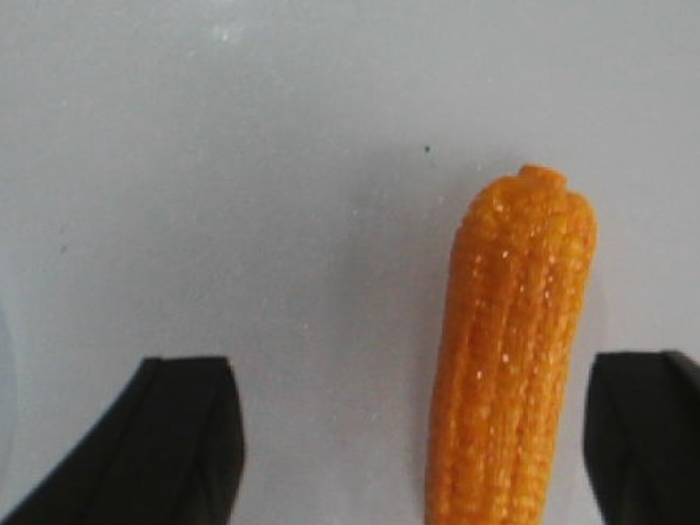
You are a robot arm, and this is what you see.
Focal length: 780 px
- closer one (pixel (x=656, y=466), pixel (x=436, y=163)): pixel (x=656, y=466)
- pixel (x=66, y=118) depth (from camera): 12.0 inches
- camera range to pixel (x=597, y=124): 11.6 inches
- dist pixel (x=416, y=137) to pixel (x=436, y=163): 0.5 inches
